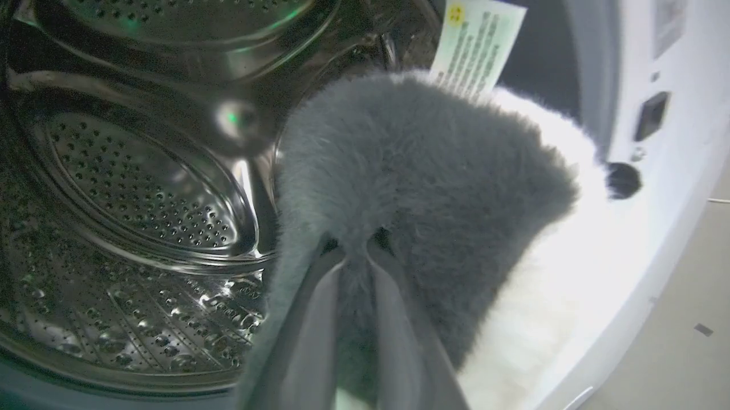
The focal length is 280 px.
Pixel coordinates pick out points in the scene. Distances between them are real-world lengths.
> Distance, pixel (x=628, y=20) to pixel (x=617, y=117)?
approximately 0.042 metres
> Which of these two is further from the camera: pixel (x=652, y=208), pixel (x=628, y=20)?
pixel (x=652, y=208)
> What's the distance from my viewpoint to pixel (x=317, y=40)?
approximately 0.393 metres
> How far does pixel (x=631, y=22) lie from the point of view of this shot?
approximately 0.105 metres
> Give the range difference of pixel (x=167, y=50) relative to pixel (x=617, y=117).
approximately 0.208 metres
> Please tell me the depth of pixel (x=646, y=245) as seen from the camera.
approximately 0.183 metres
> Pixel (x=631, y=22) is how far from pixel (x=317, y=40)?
approximately 0.369 metres
